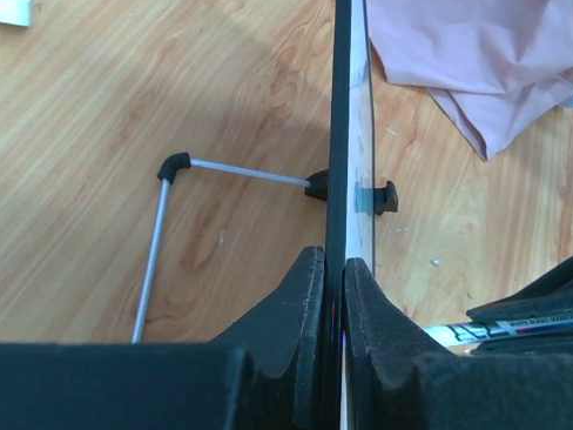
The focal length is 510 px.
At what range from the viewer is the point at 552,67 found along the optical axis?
0.428 meters

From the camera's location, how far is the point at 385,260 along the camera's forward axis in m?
0.381

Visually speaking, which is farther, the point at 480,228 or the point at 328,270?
the point at 480,228

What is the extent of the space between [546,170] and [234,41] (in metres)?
0.331

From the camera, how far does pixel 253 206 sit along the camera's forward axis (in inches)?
14.01

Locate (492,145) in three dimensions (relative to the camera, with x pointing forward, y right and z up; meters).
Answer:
(0.460, 0.195, 0.066)

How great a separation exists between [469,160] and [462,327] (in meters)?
0.262

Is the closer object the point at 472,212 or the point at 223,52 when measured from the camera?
the point at 223,52

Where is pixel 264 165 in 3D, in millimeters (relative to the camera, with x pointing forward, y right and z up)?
(371, -15, 36)

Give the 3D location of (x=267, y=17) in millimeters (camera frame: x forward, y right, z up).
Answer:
(420, -15, 165)

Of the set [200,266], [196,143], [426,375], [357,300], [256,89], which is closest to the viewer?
[426,375]

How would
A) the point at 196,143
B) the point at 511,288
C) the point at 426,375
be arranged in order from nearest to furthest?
1. the point at 426,375
2. the point at 196,143
3. the point at 511,288

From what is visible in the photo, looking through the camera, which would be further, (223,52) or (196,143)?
(223,52)

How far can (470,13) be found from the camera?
0.465 m

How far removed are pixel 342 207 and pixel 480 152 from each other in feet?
1.199

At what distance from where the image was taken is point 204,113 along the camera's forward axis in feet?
1.203

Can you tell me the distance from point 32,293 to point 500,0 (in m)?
0.457

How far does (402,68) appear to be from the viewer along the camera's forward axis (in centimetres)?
44.3

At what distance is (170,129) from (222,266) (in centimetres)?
10.0

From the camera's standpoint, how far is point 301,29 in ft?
1.411

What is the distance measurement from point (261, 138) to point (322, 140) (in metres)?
0.051

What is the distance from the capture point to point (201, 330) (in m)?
0.315

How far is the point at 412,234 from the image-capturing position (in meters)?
0.400
